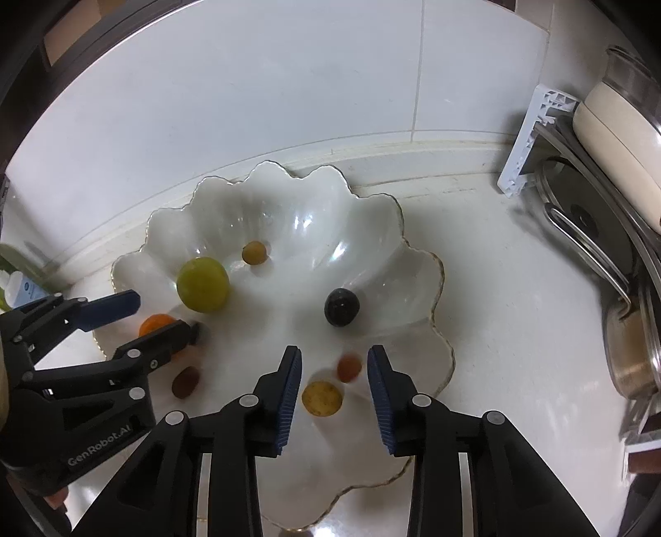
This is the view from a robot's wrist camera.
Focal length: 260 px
Would pushing the dark blueberry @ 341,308 to the left, as seen from the camera, move it toward the green fruit @ 203,282? -> yes
Suppose someone mistakenly exchanged the positions of the dark blueberry and the green fruit @ 203,282. Would the dark blueberry end up on the left or right of the green fruit @ 203,282 from this camera's view? -> left
